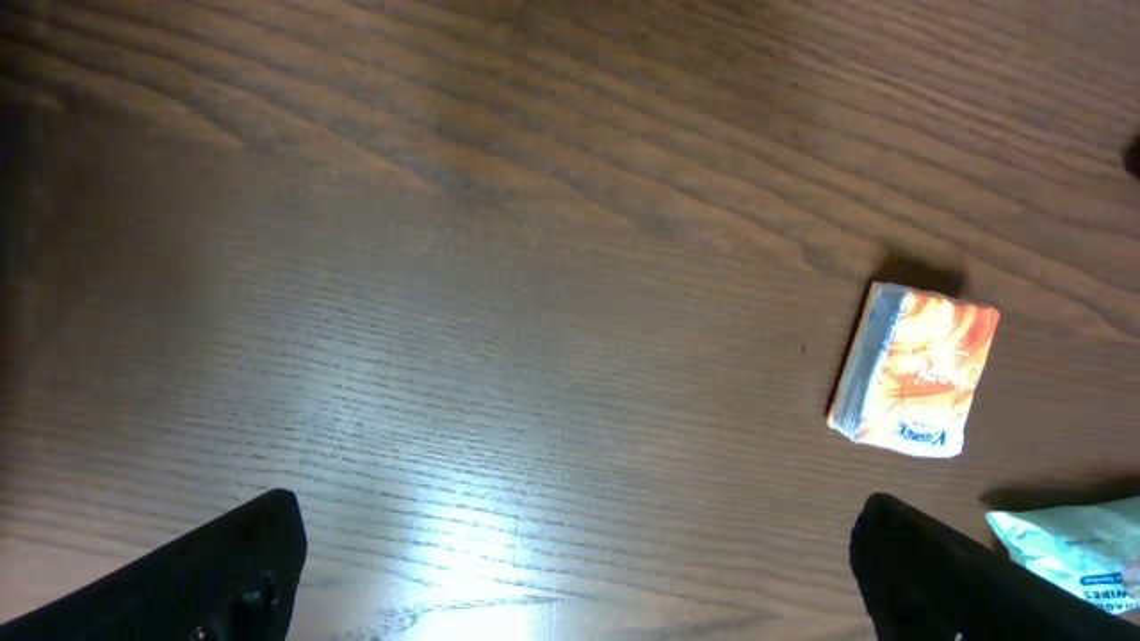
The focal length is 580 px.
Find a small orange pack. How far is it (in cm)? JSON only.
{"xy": [914, 371], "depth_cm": 25.6}
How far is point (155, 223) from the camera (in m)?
0.23
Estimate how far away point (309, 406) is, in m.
0.25
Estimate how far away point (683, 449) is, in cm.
28.1
